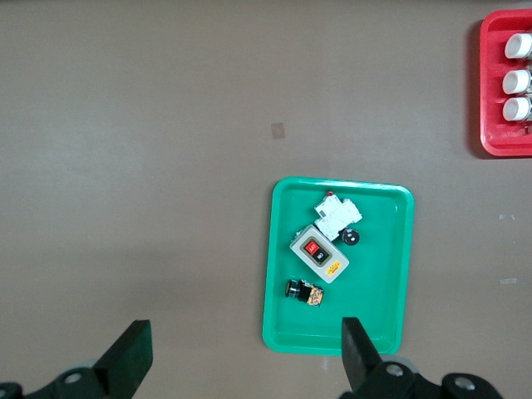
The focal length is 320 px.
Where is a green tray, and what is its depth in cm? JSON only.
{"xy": [368, 293], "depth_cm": 62.5}
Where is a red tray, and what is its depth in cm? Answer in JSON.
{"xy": [504, 139], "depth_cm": 61.1}
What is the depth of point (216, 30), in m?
0.60
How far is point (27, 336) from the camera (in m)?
0.63
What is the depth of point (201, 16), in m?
0.60
